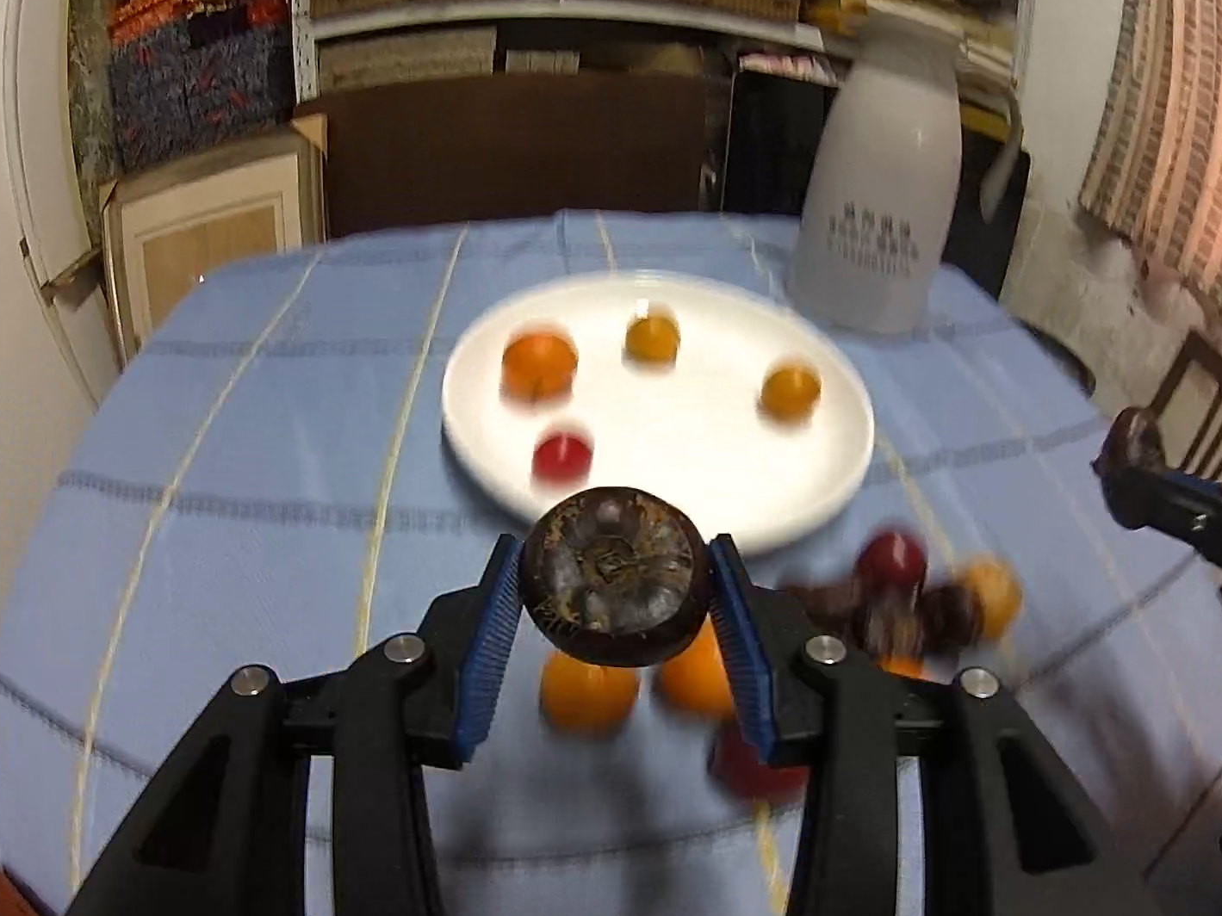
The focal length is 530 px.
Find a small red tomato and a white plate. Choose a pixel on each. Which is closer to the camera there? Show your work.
Small red tomato: pixel (561, 455), depth ≈ 26.0 cm
White plate: pixel (685, 432), depth ≈ 31.8 cm
Depths: 26.0 < 31.8
Closer: small red tomato
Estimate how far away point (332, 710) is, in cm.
6.6
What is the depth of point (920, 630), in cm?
20.0
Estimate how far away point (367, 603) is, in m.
0.22
